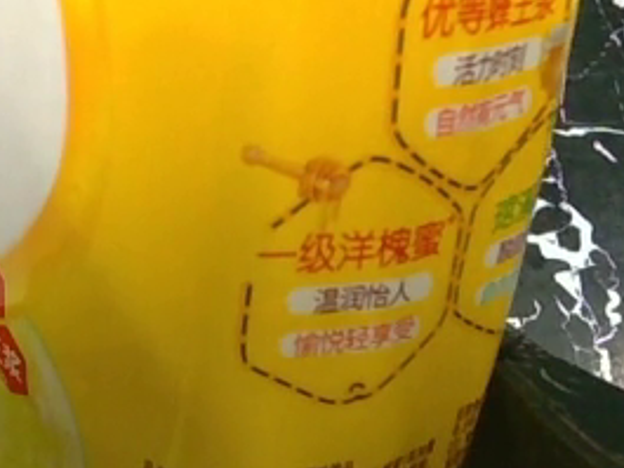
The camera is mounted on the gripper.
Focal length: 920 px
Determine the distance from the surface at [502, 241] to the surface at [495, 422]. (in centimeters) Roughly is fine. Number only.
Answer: 3
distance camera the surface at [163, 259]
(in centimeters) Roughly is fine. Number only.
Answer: 7
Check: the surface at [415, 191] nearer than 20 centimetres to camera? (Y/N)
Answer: Y.
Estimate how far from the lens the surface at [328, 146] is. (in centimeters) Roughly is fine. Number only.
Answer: 7
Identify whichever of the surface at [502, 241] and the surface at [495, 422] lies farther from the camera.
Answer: surface at [495, 422]
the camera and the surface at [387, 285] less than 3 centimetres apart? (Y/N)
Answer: N.
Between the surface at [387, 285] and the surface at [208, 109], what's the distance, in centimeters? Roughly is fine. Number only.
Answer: 2
